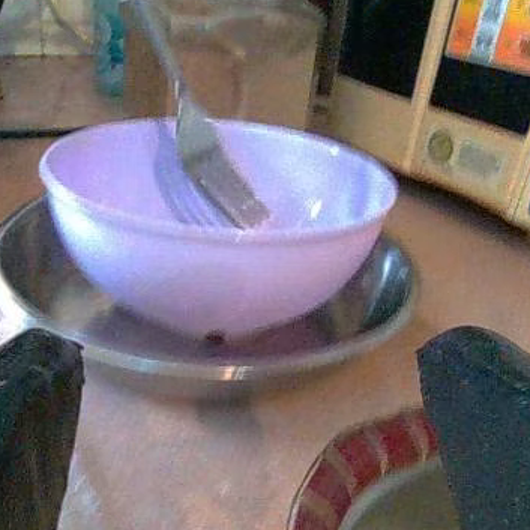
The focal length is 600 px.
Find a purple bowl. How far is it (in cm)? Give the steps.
Pixel: (198, 280)
Edge pixels: (55, 224), (376, 234)
Size in the image = √((376 − 55)² + (234 − 224)²) = 321 px
True size ≈ 11.8 cm
Depth = focal length × true size ÷ size in the image = 600 × 11.8 ÷ 321 = 22.1 cm
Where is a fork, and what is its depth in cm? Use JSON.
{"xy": [209, 167], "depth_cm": 30.8}
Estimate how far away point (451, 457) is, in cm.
9.1
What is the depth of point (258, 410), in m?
0.221
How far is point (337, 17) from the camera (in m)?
0.468
